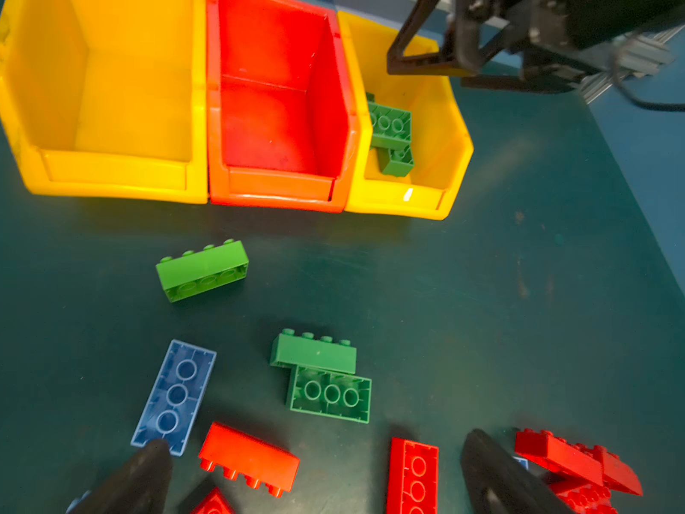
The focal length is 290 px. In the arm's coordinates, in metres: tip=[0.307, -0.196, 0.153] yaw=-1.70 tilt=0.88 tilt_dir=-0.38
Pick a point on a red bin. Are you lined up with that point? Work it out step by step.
Red bin: at (282, 122)
Where the gripper would land, going straight down: (257, 409)
Gap right in the image: about 0.007 m
Gap up in the image: about 0.269 m
Image right, in the arm's axes = (cos(yaw), sin(yaw)) = (cos(-1.70), sin(-1.70)) = (-0.129, -0.992)
Image up, in the arm's axes = (-sin(yaw), cos(yaw)) = (0.992, -0.129)
Move = gap right * image right + gap up * image up = 0.007 * (-0.129, -0.992) + 0.269 * (0.992, -0.129) = (0.266, -0.042) m
Goal = tip + move = (0.307, -0.196) + (0.266, -0.042) = (0.573, -0.238) m
Length of the move = sqrt(0.266^2 + (-0.042)^2) = 0.269 m
Lined up (within 0.02 m)? 0.269 >= 0.02, so no
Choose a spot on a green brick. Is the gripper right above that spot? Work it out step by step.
Green brick: at (194, 273)
Where the gripper would land, going straight down: (257, 409)
Gap right in the image: about -0.056 m
Gap up in the image: about 0.088 m
Image right, in the arm's axes = (cos(yaw), sin(yaw)) = (cos(-1.70), sin(-1.70)) = (-0.129, -0.992)
Image up, in the arm's axes = (-sin(yaw), cos(yaw)) = (0.992, -0.129)
Move = gap right * image right + gap up * image up = -0.056 * (-0.129, -0.992) + 0.088 * (0.992, -0.129) = (0.095, 0.044) m
Goal = tip + move = (0.307, -0.196) + (0.095, 0.044) = (0.402, -0.152) m
Length of the move = sqrt(0.095^2 + 0.044^2) = 0.105 m
Lined up (within 0.02 m)? 0.105 >= 0.02, so no
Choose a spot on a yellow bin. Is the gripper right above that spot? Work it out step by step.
Yellow bin: at (96, 68)
Where the gripper would land, going straight down: (257, 409)
Gap right in the image: about -0.169 m
Gap up in the image: about 0.277 m
Image right, in the arm's axes = (cos(yaw), sin(yaw)) = (cos(-1.70), sin(-1.70)) = (-0.129, -0.992)
Image up, in the arm's axes = (-sin(yaw), cos(yaw)) = (0.992, -0.129)
Move = gap right * image right + gap up * image up = -0.169 * (-0.129, -0.992) + 0.277 * (0.992, -0.129) = (0.297, 0.132) m
Goal = tip + move = (0.307, -0.196) + (0.297, 0.132) = (0.604, -0.064) m
Length of the move = sqrt(0.297^2 + 0.132^2) = 0.325 m
Lined up (within 0.02 m)? 0.325 >= 0.02, so no
